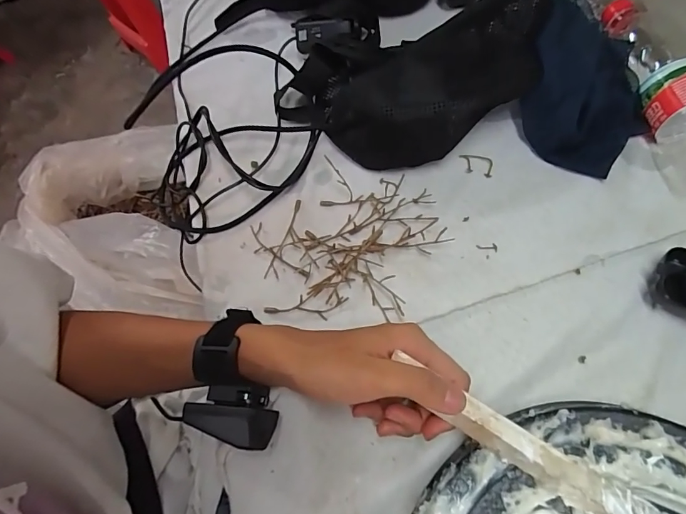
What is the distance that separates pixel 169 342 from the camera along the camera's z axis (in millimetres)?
345

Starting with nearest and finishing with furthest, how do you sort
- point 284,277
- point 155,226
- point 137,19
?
1. point 284,277
2. point 155,226
3. point 137,19

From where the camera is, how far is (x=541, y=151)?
1.271 feet

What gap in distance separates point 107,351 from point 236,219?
156 millimetres

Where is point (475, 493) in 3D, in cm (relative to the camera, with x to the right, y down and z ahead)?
(8.9, 15.4, 28.3)

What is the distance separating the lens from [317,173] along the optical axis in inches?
17.43

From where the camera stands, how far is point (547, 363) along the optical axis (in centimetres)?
33.2

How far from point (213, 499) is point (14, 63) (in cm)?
210.8

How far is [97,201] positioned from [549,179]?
0.876 m

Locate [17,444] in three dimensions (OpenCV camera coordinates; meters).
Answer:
(-0.190, 0.109, 0.289)

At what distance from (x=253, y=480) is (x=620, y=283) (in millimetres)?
338

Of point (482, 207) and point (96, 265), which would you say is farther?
point (96, 265)

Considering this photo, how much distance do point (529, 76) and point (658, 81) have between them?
0.115m

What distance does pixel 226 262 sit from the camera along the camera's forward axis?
42.8 centimetres

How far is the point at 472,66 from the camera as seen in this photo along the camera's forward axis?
1.194 feet

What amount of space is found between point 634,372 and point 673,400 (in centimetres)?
3.2

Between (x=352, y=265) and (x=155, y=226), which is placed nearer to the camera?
(x=352, y=265)

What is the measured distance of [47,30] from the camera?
189.3 centimetres

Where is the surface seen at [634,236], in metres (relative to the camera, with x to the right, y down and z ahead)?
(0.257, -0.017, 0.343)

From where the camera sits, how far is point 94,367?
1.174 feet

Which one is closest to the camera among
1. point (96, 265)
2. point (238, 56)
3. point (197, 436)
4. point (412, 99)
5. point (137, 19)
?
point (412, 99)

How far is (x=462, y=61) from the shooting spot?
36.5 centimetres

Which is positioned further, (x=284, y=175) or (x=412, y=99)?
(x=284, y=175)
